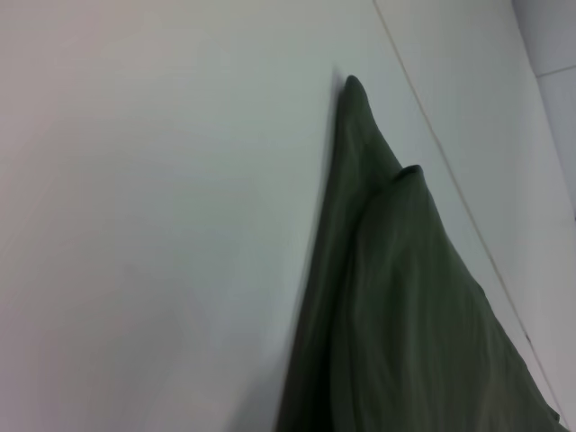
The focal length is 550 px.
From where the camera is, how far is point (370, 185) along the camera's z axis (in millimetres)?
286

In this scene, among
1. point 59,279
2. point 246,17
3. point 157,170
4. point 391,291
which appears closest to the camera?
point 59,279

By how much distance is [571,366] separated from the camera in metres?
0.798

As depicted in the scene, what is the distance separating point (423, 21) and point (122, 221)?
35.8cm

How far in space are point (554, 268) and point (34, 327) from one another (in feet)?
2.678

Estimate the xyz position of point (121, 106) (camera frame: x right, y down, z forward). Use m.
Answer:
(-0.045, -0.032, 0.157)

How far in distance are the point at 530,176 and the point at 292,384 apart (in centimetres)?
64.7

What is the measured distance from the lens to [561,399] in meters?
0.690

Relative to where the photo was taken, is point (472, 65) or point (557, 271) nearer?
point (472, 65)

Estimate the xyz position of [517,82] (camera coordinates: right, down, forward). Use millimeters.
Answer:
(330, -193, 778)

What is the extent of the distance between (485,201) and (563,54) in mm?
539

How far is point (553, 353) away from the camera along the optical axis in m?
0.694

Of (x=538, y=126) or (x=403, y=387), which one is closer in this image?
(x=403, y=387)

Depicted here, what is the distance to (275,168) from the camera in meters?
0.222

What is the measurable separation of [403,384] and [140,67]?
17.6 cm

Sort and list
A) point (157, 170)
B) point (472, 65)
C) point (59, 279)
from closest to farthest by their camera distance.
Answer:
point (59, 279) < point (157, 170) < point (472, 65)

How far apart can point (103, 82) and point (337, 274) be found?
5.39 inches

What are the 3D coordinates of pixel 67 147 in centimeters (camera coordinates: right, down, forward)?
(-5.4, -1.8, 14.0)

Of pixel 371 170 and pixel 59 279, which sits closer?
pixel 59 279

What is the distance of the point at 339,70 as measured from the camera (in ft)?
0.947

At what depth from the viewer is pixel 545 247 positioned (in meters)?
0.761

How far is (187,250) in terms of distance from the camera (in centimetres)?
17.1

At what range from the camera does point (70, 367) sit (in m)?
0.131
